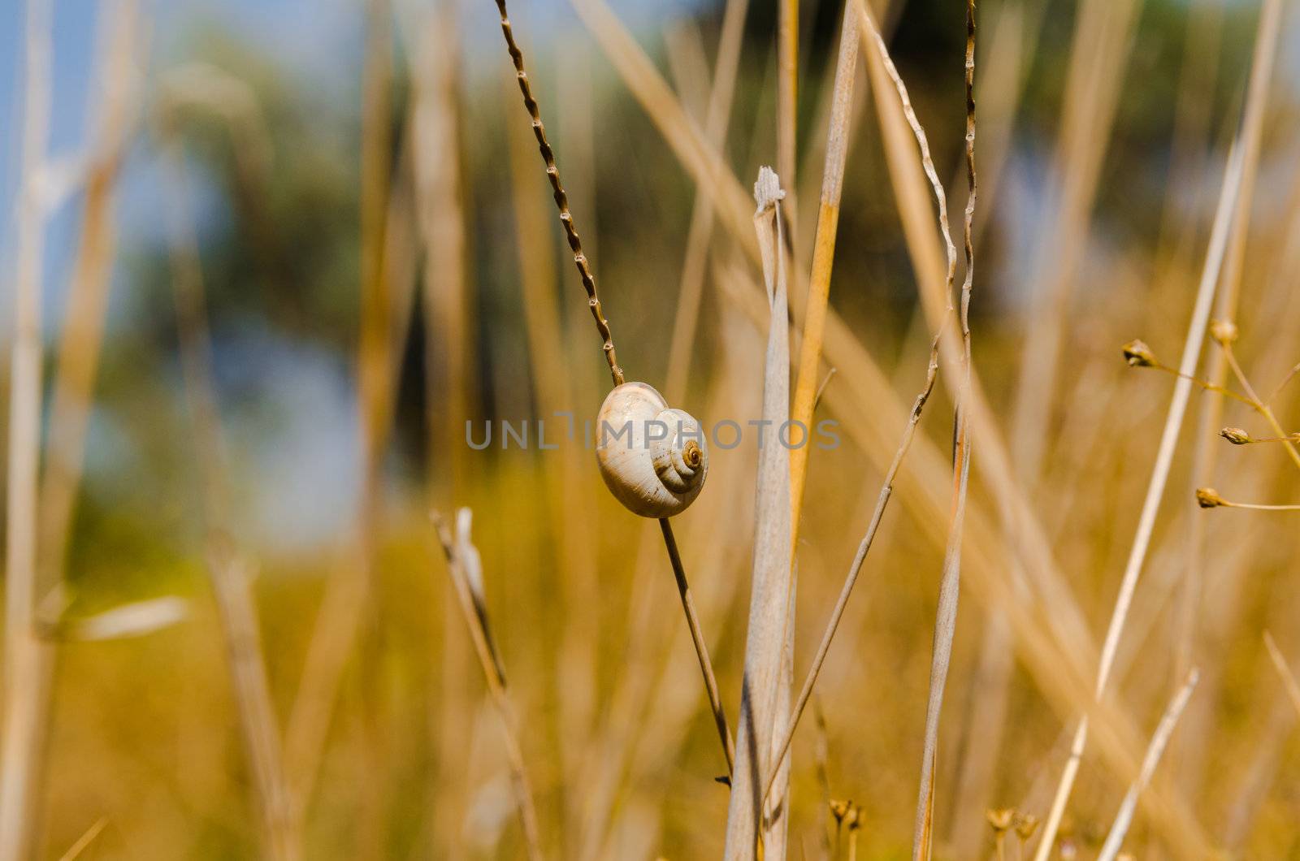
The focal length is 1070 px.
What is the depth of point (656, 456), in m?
0.12
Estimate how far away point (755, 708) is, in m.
0.10
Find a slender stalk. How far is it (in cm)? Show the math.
Position in the image: (857, 560)
Opposite edges: (767, 791), (935, 339)
Apparent size = sqrt((935 - 767)^2 + (791 - 339)^2) = 482 px
True size: about 4.7 cm
Distance from the camera = focal length * true size / apparent size = 1070 * 4.7 / 482 = 10.4 cm
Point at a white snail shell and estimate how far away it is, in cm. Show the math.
Position in the image: (649, 452)
Opposite edges: (617, 387), (680, 512)
Apparent size = sqrt((680 - 617)^2 + (512 - 387)^2) = 140 px
True size: about 1.6 cm
Distance from the camera = focal length * true size / apparent size = 1070 * 1.6 / 140 = 12.2 cm
